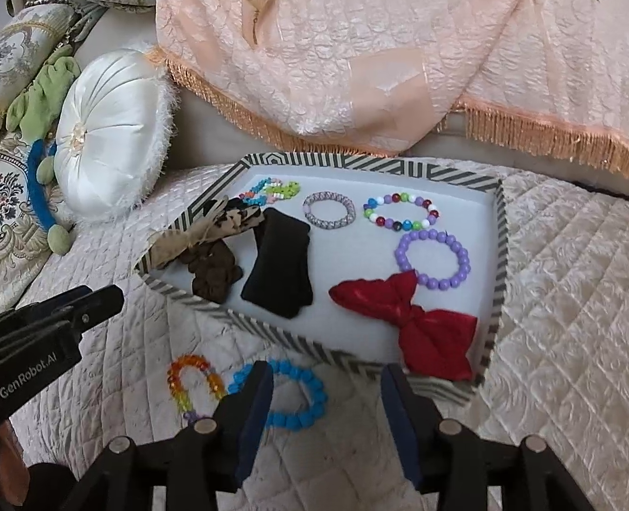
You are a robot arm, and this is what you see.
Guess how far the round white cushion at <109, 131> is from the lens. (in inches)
15.5 in
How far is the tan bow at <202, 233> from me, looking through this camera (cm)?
25.4 cm
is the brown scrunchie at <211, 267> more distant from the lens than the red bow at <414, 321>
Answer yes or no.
yes
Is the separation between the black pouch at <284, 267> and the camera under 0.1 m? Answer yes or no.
no
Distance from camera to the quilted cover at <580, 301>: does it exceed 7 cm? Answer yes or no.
yes
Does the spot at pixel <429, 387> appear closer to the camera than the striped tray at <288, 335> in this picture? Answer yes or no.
yes
